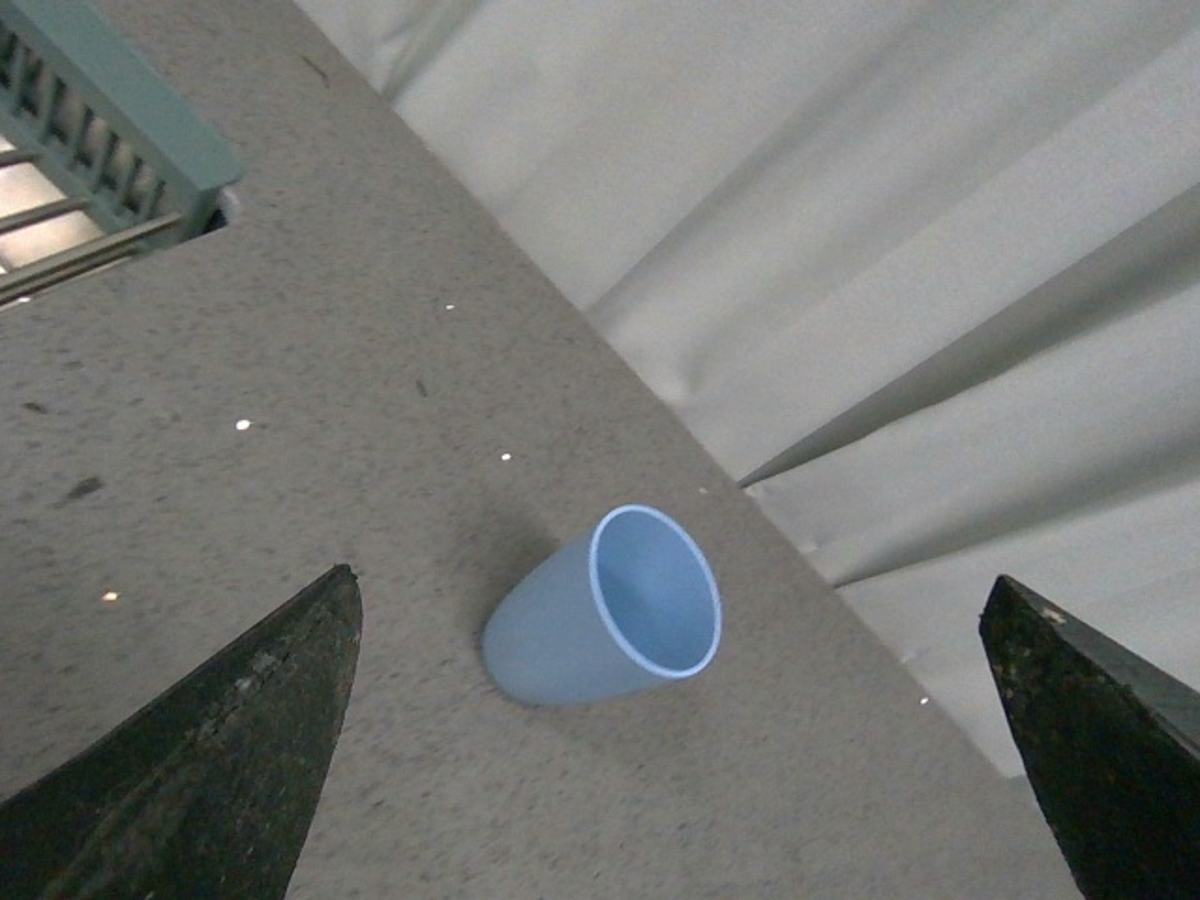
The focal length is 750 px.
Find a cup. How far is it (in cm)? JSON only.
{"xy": [640, 599], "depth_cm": 38.1}
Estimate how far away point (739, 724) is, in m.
0.49
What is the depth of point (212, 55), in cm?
45.6
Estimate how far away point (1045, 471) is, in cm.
53.6
